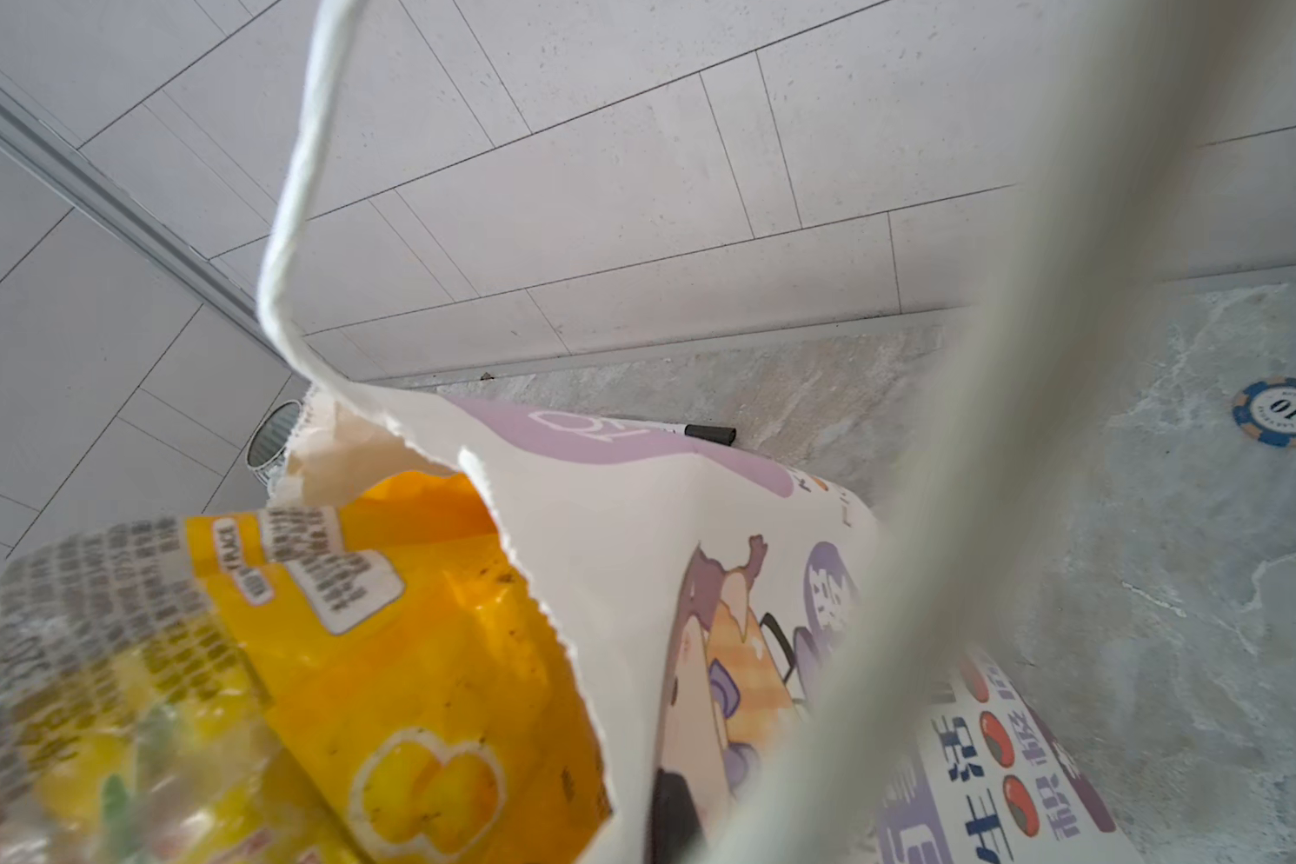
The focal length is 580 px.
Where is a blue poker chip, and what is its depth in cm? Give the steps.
Position in the image: (1286, 413)
Edge pixels: (1288, 377), (1288, 447)
Size in the image = 447 - 377 = 70 px
Physical size ≈ 3.8 cm
Depth = focal length * physical size / size in the image = 580 * 3.8 / 70 = 31.5 cm
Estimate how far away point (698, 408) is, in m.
0.49
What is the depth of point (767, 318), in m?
0.52
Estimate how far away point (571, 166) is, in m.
0.45
